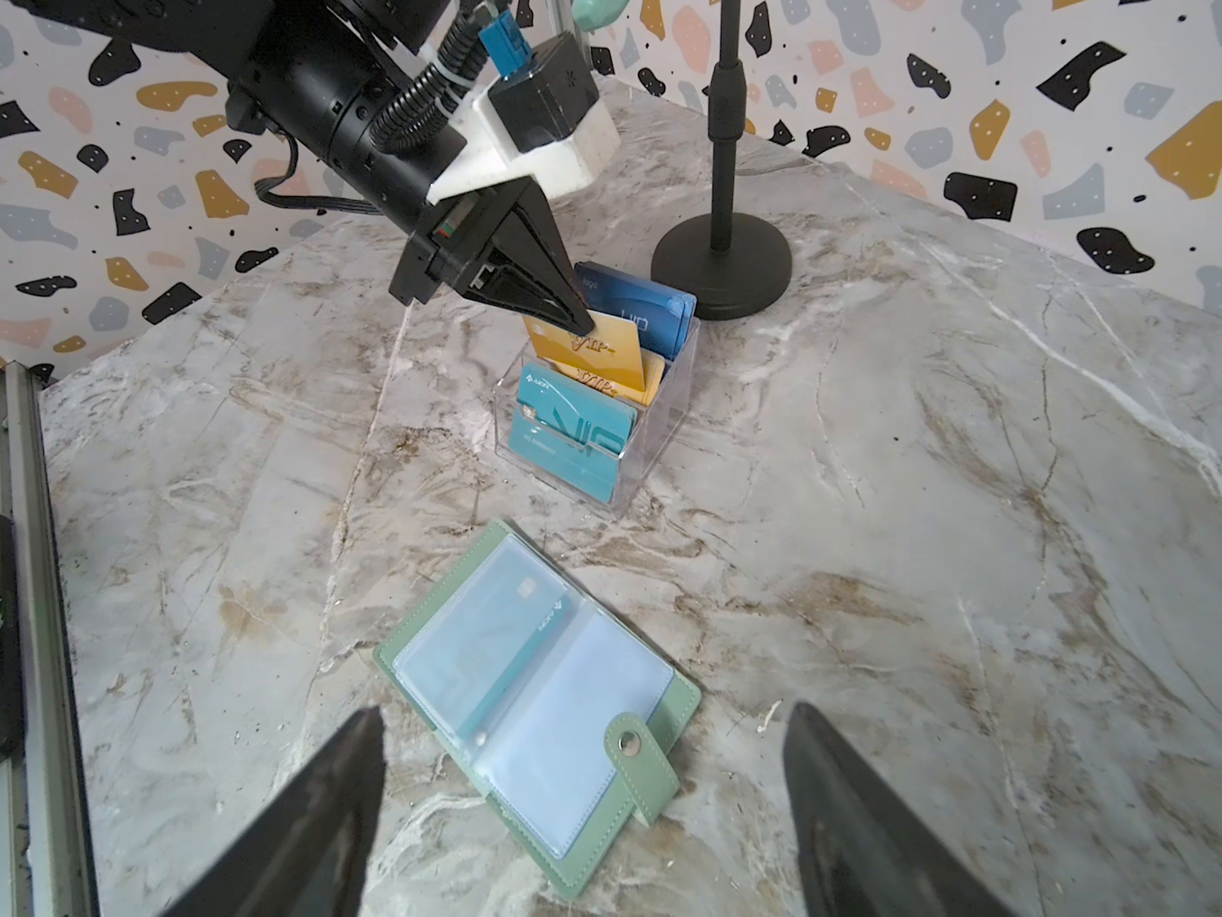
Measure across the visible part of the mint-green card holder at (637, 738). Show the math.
True size ≈ 16.6 cm
Opposite edges: (422, 601), (657, 816)
Apparent size = √((657 - 422)² + (816 - 601)²) = 319 px
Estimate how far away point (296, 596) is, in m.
0.353
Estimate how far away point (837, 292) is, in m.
0.427
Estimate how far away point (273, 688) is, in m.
0.321
